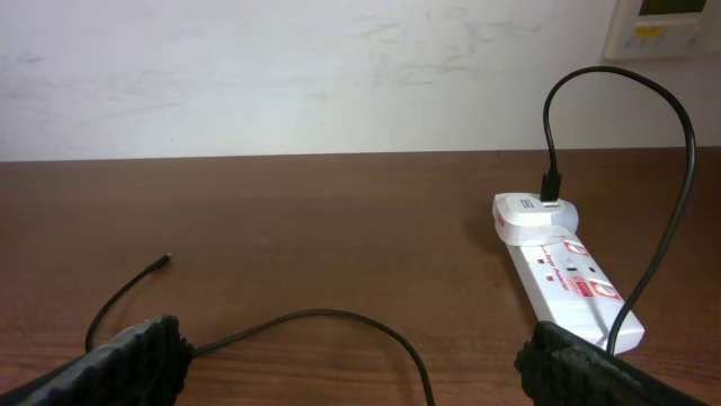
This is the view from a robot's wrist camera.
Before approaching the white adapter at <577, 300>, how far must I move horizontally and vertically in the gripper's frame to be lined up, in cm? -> Right: 17.2 cm; down: 11.8 cm.
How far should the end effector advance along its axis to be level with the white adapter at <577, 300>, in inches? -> Roughly 6.2 in.
